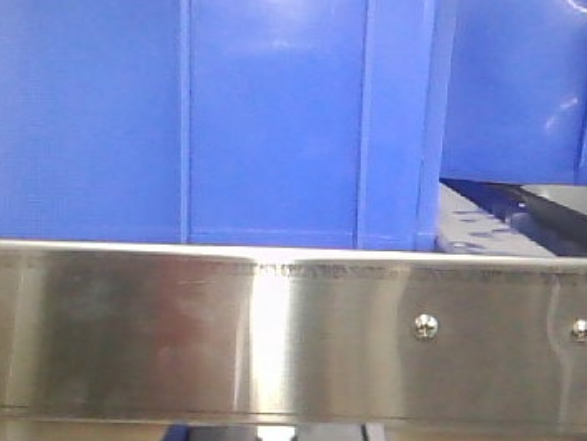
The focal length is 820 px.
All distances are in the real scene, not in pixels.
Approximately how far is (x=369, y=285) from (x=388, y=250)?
0.028 meters

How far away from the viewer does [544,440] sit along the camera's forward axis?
0.311m

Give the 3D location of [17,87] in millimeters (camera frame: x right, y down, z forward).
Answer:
(-104, -50, 310)

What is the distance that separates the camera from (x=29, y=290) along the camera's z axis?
11.53 inches

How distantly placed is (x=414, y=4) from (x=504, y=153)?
319mm

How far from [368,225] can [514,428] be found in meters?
0.094

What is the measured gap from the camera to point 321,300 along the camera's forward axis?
0.301 m

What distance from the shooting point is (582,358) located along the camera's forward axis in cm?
30.7

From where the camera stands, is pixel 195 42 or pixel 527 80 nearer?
pixel 195 42

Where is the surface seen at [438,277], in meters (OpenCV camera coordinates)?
(0.052, 0.021, 0.300)

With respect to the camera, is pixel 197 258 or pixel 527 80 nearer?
pixel 197 258

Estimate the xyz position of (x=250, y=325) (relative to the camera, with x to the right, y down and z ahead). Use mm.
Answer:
(-16, 39, 301)

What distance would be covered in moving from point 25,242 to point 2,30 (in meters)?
0.080

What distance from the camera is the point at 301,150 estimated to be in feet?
1.050

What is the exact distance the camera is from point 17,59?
12.12 inches

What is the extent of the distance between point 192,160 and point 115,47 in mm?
51

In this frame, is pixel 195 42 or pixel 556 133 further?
pixel 556 133

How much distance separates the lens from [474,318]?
0.988 feet

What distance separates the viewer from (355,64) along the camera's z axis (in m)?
0.316

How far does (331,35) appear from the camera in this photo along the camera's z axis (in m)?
0.312
